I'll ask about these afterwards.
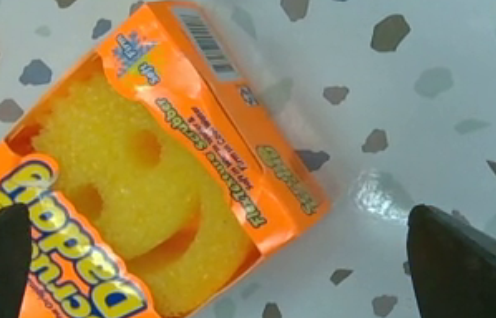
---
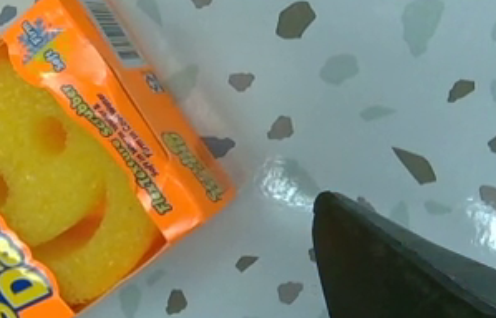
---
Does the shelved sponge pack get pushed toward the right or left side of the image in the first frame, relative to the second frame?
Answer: Right.
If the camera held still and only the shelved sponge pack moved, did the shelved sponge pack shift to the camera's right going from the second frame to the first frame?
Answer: Yes.
